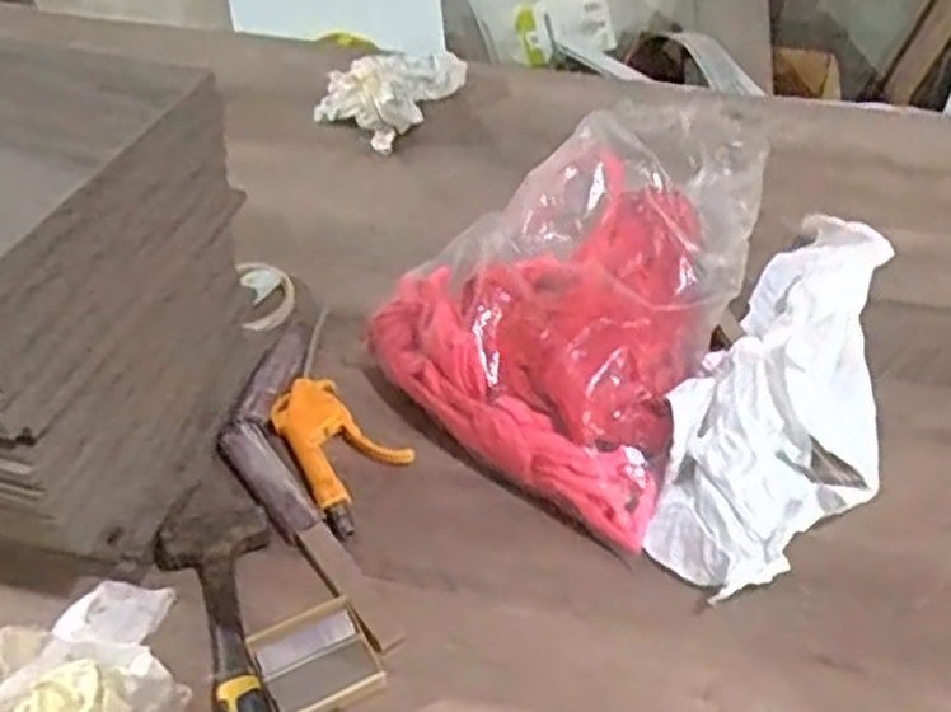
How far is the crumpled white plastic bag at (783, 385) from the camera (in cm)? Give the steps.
Edge pixels: (812, 214), (749, 585)
Physical size ≈ 29.3 cm
Size in pixels = √((812 − 749)² + (585 − 214)²) = 376 px
Focal length ≈ 960 px
Distance = focal length × physical size ÷ size in pixels = 960 × 29.3 ÷ 376 = 74.8 cm
